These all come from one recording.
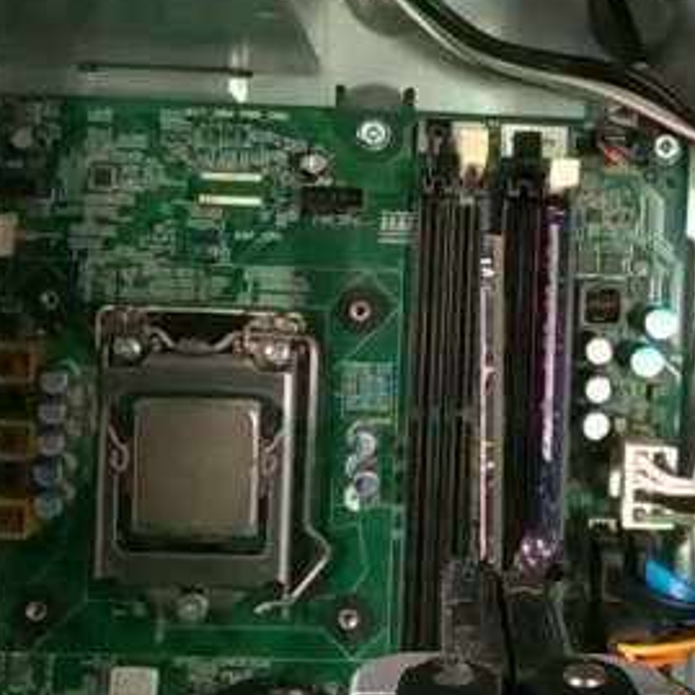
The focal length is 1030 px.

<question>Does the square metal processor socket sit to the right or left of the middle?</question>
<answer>Left</answer>
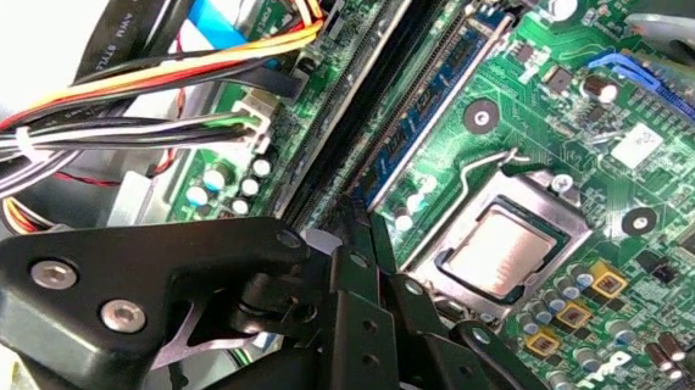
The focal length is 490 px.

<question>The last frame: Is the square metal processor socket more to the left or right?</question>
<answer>Right</answer>
